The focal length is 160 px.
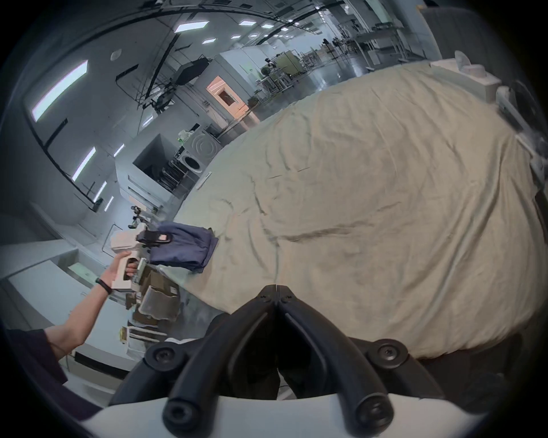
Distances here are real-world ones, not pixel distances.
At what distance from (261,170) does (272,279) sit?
1.294ft

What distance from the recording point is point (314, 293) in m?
0.23

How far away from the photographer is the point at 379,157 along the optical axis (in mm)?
269

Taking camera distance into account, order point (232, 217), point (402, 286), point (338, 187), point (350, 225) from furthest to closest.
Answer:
point (232, 217) → point (338, 187) → point (350, 225) → point (402, 286)

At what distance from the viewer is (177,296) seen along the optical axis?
1.29 meters

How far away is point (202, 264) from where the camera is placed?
0.45 meters

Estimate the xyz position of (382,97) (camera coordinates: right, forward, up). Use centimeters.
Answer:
(35.1, 34.7, 39.6)

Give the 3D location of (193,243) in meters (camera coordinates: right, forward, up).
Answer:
(-0.252, 0.466, -0.075)

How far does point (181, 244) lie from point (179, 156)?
2.84 m

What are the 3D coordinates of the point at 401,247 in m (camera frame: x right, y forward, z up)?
(0.176, 0.177, -0.040)

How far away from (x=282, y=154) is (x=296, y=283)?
1.379 feet

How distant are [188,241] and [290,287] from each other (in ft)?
1.18

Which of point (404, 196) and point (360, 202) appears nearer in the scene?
point (404, 196)

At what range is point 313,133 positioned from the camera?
472mm

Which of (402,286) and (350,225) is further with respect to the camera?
(350,225)

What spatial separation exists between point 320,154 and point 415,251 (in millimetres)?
323

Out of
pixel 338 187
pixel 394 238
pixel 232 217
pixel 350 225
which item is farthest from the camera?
pixel 232 217

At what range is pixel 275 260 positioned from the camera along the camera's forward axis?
307 millimetres

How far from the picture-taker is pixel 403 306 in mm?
138

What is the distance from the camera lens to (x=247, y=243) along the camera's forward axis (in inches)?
15.25

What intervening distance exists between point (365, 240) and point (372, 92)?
559mm

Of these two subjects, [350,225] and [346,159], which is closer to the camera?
[350,225]

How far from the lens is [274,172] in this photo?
48.4cm
